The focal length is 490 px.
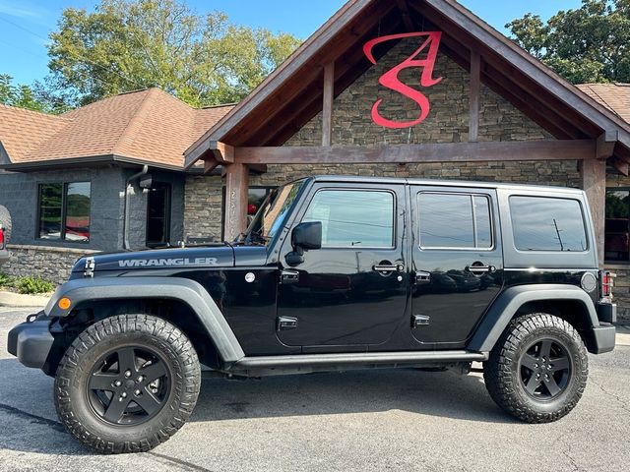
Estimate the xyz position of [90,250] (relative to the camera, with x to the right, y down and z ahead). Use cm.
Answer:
(-529, 34, 1161)

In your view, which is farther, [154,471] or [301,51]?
[301,51]

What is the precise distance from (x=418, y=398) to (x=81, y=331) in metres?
3.07

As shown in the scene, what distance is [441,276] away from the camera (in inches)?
161

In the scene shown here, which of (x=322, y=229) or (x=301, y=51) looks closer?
(x=322, y=229)

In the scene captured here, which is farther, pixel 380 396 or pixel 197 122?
pixel 197 122

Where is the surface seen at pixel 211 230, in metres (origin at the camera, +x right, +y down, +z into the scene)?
(-2.64, -0.14, 12.54)

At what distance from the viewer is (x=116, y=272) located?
366 cm

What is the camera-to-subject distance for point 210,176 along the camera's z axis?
12570 millimetres

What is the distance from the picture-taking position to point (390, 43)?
11375 mm

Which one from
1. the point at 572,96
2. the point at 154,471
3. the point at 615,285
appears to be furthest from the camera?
the point at 615,285

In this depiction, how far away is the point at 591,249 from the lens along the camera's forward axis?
449cm

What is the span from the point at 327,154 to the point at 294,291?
5422 mm

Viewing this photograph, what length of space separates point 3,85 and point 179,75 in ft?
34.7

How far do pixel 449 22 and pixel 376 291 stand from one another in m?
6.75

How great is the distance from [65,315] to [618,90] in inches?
524

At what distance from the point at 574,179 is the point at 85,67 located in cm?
3196

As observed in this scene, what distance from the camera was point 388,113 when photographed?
1164 centimetres

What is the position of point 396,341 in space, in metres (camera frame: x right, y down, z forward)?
(0.66, 0.86, 4.01)

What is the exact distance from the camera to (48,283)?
11.8 m

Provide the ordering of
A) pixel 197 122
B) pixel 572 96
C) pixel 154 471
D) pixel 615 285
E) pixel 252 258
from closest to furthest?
pixel 154 471 → pixel 252 258 → pixel 572 96 → pixel 615 285 → pixel 197 122

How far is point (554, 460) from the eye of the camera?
3484mm

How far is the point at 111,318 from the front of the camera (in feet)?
11.5
